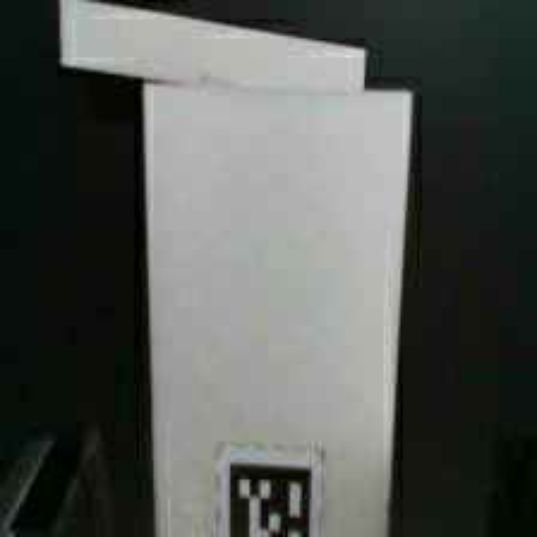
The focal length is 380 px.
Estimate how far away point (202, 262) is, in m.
0.085
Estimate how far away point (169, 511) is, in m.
0.093
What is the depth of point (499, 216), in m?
0.263
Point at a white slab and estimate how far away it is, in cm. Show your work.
Pixel: (104, 37)
Endpoints: (61, 30), (363, 81)
Apparent size = √((363 - 61)² + (81 - 30)²) = 306 px
True size ≈ 17.0 cm
Distance from the camera = focal length × true size / apparent size = 380 × 17.0 / 306 = 21.1 cm
